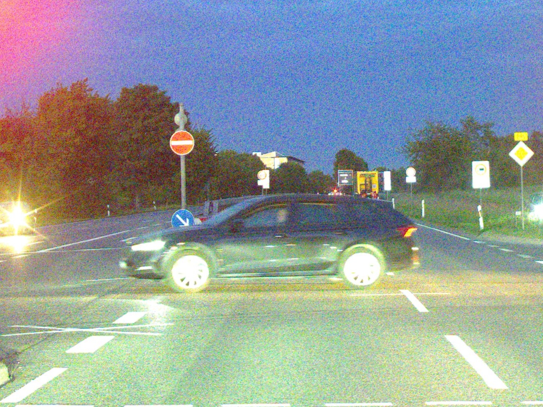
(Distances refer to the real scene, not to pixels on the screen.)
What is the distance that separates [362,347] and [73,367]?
9.85ft

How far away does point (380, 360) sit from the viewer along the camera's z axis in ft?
42.0

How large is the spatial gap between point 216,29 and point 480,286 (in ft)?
47.0

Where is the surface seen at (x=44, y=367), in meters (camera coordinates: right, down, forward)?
(-1.96, 1.41, 12.34)

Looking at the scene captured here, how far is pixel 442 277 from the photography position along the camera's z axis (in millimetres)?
25073

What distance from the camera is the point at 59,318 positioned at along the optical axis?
673 inches

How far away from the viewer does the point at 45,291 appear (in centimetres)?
2234

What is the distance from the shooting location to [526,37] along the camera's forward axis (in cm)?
4523

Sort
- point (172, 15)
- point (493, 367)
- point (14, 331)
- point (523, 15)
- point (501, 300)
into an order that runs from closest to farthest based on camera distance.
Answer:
point (493, 367), point (14, 331), point (501, 300), point (172, 15), point (523, 15)

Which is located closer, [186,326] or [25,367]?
[25,367]

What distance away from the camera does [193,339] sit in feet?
48.1

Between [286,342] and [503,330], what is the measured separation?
2.73m

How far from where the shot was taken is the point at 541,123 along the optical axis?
45.5 m

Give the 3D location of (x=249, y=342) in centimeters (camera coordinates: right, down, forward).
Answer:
(-22, 139, 1426)

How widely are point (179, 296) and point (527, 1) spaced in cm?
2716

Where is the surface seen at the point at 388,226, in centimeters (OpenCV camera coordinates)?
(182, 36, 2185)

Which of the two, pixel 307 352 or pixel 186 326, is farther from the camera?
pixel 186 326

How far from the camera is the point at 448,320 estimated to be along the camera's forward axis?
16690 mm

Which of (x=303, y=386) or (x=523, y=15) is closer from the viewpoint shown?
(x=303, y=386)

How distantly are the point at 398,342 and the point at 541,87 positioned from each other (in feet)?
107

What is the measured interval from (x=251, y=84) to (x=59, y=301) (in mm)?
15959

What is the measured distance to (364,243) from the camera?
21.7 m

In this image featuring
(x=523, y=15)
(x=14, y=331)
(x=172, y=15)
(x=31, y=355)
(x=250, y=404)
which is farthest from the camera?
(x=523, y=15)
